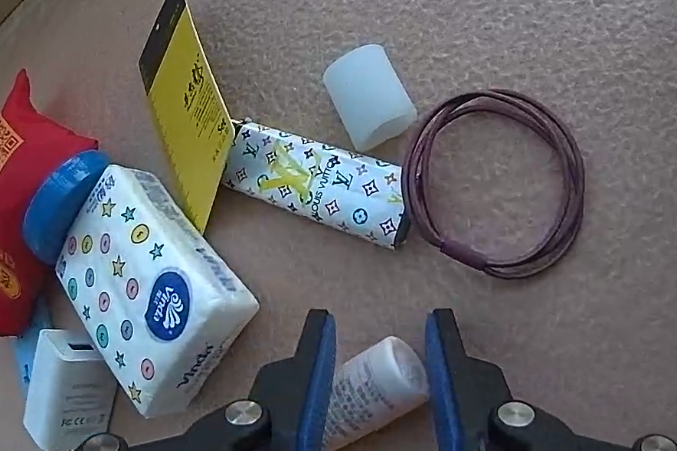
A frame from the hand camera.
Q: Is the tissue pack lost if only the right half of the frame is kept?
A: yes
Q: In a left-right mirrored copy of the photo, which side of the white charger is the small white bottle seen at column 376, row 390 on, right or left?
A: left
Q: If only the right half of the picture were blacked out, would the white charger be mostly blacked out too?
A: no
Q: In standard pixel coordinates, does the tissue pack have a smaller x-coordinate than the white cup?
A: yes
